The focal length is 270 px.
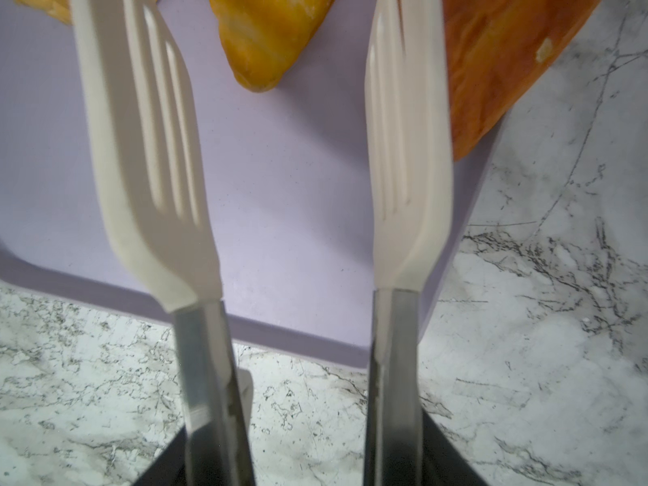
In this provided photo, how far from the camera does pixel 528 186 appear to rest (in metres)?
0.17

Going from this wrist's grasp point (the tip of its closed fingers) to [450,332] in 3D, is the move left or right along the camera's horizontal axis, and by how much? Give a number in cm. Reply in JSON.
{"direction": "right", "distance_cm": 8.9}

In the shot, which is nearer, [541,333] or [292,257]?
[292,257]

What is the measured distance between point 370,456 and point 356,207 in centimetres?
11.5

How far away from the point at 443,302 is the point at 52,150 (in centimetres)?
24.4

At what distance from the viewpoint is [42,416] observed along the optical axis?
187 mm

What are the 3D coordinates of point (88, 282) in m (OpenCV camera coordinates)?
(-0.144, 0.023, 0.160)

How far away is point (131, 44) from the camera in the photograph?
0.06 meters

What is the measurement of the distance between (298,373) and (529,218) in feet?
0.57

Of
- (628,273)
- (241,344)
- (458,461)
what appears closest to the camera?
(458,461)

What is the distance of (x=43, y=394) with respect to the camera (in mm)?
182

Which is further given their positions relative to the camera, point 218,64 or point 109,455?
point 109,455

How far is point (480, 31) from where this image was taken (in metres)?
0.10

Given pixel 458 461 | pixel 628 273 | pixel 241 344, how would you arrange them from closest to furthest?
1. pixel 458 461
2. pixel 241 344
3. pixel 628 273

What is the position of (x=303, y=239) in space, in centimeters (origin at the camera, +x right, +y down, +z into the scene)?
(-1.3, -0.2, 16.1)

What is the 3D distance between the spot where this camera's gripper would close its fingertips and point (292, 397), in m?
0.11

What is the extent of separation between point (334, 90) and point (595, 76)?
14.3cm

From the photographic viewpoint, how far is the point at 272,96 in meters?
0.14

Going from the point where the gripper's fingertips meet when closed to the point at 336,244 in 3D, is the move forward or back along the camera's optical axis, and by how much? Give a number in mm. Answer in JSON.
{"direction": "forward", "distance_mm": 67}

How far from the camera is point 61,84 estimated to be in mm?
132

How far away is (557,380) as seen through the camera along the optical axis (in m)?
0.20

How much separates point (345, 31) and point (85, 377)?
25.8cm

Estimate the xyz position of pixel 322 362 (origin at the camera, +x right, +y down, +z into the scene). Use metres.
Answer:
(-0.002, 0.070, 0.172)

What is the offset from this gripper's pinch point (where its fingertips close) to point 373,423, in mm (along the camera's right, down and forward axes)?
(16, -9, -33)

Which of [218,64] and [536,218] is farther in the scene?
[536,218]

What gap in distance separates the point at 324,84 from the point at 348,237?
0.260 feet

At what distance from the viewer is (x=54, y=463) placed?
7.77 inches
